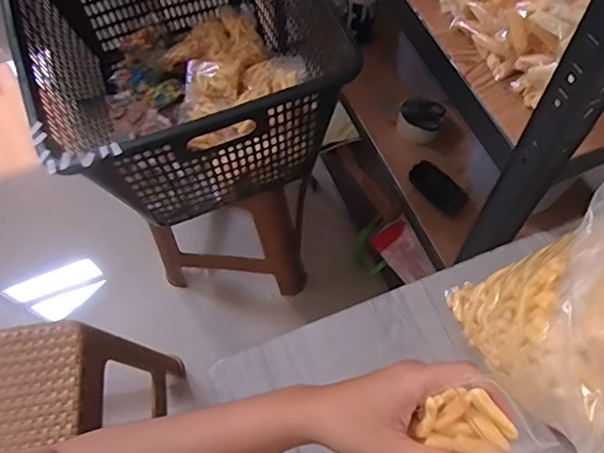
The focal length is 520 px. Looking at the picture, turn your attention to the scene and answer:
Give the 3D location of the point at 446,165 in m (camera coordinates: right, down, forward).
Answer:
(0.270, -0.115, 0.962)

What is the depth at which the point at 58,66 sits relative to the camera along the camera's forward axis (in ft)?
2.906

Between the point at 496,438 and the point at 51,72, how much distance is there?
2.684 ft

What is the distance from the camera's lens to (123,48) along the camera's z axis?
1.128 m

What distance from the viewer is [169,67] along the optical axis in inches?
42.54

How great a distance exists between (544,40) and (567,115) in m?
0.112

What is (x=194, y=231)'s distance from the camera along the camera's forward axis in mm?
1243

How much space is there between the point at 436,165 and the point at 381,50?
1.037 ft

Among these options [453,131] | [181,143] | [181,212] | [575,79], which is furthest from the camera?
[453,131]

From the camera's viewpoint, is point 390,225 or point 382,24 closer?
point 382,24

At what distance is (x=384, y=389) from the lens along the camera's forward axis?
0.335m

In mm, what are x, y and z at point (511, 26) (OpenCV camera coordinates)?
(219, -209, 530)

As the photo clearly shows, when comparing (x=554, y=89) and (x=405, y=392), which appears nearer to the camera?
(x=405, y=392)

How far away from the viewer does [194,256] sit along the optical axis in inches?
52.22

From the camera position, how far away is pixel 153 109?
1.024 metres

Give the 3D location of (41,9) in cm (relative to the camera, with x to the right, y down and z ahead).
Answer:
(-46.4, -38.8, 94.6)

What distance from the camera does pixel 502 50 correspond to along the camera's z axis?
1.842 ft

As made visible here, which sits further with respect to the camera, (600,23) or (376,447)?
(600,23)

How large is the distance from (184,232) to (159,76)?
0.358 m

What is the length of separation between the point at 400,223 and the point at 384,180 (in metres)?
0.123

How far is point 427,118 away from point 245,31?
404 millimetres

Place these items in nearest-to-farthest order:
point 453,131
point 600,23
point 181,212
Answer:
point 600,23 → point 181,212 → point 453,131

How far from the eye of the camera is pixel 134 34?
3.679 feet
